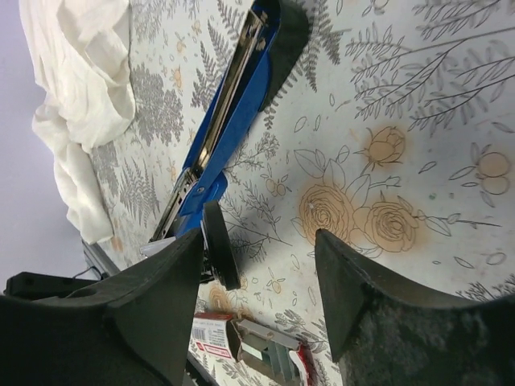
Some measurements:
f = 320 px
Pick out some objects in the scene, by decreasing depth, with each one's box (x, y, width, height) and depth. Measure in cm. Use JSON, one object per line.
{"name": "white cloth", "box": [19, 0, 116, 243], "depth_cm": 36.8}
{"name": "blue stapler", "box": [150, 0, 159, 290], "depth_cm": 15.7}

